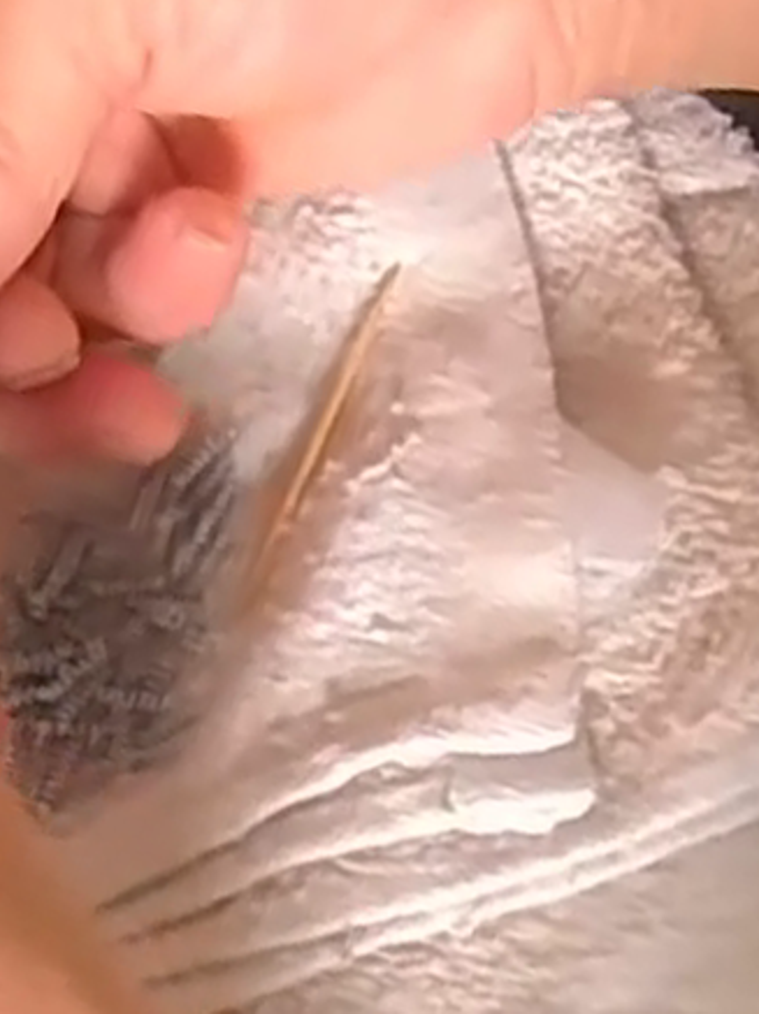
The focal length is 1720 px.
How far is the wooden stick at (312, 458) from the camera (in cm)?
27.0
